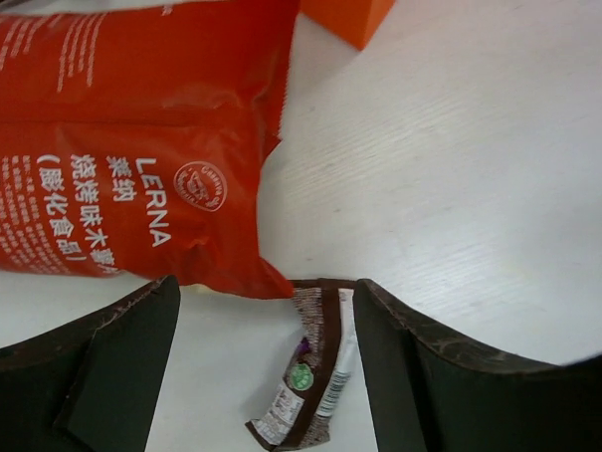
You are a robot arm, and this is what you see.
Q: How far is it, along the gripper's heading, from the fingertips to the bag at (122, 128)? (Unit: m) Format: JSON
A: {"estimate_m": 0.078}
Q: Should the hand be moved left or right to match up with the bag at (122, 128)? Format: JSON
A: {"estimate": "left"}
